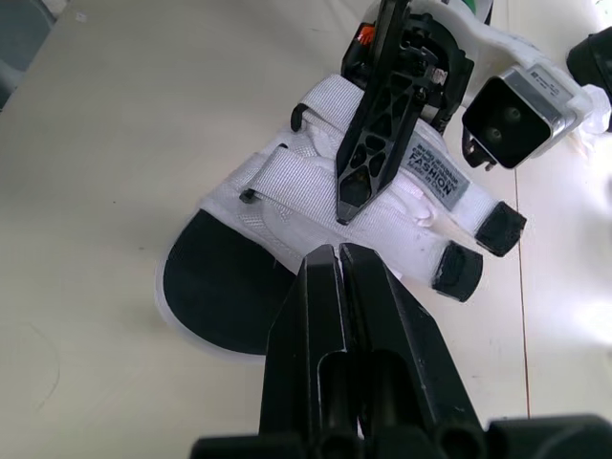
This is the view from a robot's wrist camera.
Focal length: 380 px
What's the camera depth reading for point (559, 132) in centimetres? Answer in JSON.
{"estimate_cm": 15.5}

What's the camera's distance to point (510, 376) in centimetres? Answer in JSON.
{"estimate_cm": 31.4}

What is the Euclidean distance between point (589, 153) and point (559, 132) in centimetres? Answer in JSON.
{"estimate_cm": 40.8}

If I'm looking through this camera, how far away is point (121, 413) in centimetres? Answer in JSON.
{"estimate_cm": 17.7}

